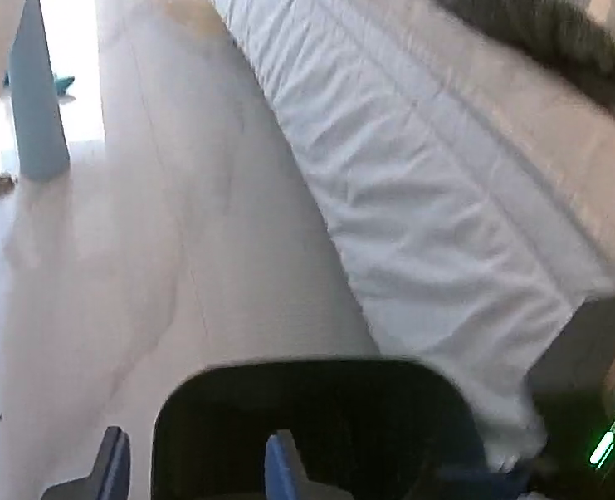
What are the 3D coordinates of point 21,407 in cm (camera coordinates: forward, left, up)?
(50.4, 32.9, -18.0)

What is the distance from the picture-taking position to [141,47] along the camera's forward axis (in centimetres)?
109.4

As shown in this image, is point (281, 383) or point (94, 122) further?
point (94, 122)

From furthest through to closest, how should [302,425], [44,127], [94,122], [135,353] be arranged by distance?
[94,122]
[44,127]
[135,353]
[302,425]

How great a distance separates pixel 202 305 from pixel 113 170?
30.2 cm

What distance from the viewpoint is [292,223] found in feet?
2.65

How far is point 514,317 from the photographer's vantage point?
0.32 metres

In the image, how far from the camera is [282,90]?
624 millimetres

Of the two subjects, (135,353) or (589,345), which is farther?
(135,353)

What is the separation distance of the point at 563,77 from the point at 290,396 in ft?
1.11

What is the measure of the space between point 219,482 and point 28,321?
330mm

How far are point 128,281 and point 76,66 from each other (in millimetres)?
617

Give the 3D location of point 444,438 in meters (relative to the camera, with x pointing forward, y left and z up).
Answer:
(0.345, -0.104, -0.132)

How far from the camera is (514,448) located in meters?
0.30

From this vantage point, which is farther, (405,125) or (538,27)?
(405,125)

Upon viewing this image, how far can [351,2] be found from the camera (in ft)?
1.63

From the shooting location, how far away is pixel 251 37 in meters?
0.72

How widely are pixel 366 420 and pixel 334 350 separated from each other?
0.917 ft

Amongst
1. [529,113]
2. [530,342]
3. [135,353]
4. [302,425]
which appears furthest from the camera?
[135,353]

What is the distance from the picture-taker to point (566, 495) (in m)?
0.12

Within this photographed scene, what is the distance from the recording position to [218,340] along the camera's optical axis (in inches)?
25.03

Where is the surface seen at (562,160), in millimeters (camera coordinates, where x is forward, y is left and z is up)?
(307, -172, 62)
